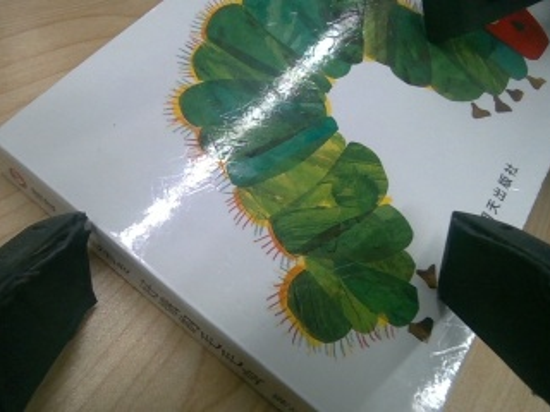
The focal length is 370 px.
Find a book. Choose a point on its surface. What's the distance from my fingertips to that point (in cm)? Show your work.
Where the fingertips would meet: at (260, 227), depth ≈ 11.2 cm
Book: at (268, 139), depth ≈ 9.7 cm
Ahead = object depth − fingertip depth = 9.7 − 11.2 = -1.5 cm
Right of the fingertips ≈ 0.1 cm
Down from the fingertips ≈ -2.4 cm
Straight-line distance = √(ahead² + right² + down²) = √((-1.5)² + 0.1² + (-2.4)²) = 2.8 cm
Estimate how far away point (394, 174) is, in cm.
10.0
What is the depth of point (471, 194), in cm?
10.3
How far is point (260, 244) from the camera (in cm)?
8.5
